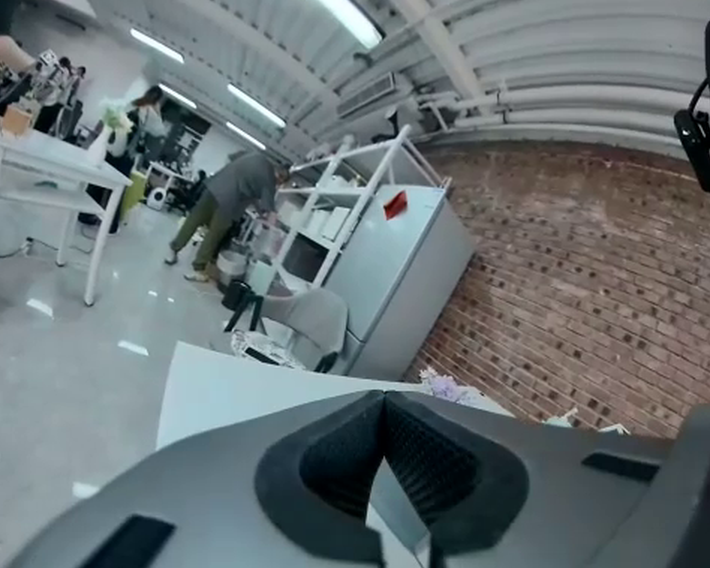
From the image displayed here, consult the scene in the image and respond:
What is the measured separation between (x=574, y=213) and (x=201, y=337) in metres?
2.651

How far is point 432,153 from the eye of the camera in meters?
2.156

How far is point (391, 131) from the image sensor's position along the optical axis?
2.407 meters

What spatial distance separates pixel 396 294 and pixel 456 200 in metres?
1.162

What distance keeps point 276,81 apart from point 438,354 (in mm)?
4414

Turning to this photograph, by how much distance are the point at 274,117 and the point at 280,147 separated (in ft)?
4.562

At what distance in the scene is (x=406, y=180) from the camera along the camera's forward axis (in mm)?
1810

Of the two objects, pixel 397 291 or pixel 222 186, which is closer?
pixel 397 291

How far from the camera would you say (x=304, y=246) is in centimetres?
218.6

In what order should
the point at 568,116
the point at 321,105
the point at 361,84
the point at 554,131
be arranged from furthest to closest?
the point at 321,105
the point at 361,84
the point at 554,131
the point at 568,116

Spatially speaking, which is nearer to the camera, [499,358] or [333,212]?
[499,358]

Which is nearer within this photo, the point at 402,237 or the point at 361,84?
the point at 402,237

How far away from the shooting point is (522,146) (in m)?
1.374

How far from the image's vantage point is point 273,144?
4.606 meters

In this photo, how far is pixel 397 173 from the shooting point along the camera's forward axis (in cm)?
174.6

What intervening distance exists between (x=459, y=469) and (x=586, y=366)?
4.346 feet

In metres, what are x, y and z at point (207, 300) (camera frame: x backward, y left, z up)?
(-2.013, 1.419, -0.160)

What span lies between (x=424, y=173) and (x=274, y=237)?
5.479ft

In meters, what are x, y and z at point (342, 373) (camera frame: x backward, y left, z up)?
(-1.141, 0.072, -0.468)

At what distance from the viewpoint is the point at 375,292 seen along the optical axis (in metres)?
1.132

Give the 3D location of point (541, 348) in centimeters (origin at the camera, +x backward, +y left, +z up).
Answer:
(-94.6, -97.7, -35.2)

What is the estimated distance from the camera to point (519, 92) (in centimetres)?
101.5

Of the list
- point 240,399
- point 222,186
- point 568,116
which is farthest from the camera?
point 222,186
